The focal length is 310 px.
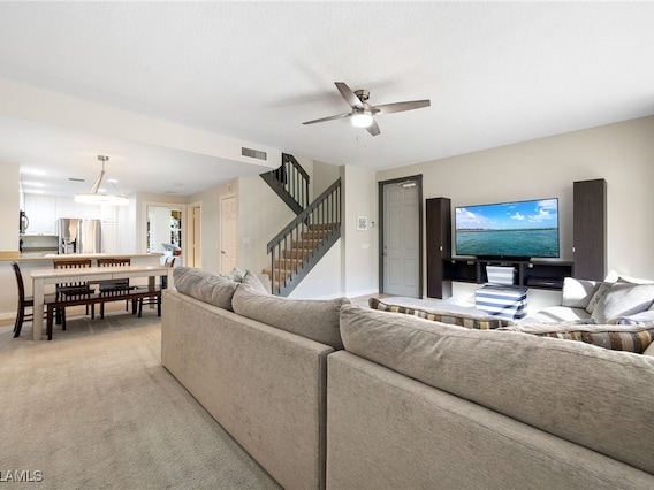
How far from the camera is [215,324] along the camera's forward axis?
192 centimetres

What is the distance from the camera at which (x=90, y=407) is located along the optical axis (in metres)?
2.17

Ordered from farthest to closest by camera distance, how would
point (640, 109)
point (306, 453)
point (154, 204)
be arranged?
point (154, 204)
point (640, 109)
point (306, 453)

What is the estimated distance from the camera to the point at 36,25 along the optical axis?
2275 mm

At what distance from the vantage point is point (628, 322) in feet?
4.83

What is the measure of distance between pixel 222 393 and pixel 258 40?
2536mm

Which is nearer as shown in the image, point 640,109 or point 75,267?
point 640,109

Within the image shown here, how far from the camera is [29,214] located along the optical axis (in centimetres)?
778

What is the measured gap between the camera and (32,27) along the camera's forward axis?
7.50ft

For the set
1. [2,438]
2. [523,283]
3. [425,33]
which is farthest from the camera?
[523,283]

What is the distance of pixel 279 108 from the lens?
143 inches

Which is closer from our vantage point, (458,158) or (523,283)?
(523,283)

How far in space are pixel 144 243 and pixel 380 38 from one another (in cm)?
710

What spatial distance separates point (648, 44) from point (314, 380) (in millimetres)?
3560

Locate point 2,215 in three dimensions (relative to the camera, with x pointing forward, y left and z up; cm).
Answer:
(464, 476, 43)

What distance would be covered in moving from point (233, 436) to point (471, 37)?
10.6ft

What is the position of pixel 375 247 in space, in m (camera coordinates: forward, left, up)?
(6.84, -1.09, -0.06)

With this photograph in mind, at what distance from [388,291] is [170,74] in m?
5.40

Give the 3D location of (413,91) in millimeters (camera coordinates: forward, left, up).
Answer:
(3240, -913, 1610)

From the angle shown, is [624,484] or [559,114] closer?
[624,484]

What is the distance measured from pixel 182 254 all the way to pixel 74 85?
5.92 meters

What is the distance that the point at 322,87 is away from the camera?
3.14m

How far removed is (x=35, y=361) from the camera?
9.67 ft
